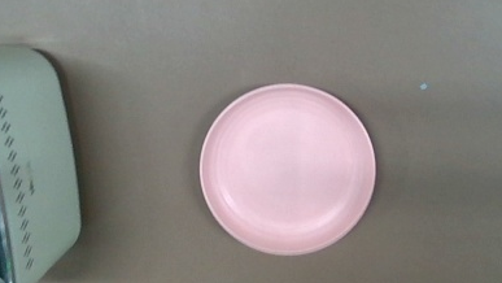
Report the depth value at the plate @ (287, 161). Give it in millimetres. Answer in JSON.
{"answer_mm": 591}
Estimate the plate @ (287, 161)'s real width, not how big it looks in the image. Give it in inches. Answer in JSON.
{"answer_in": 8}
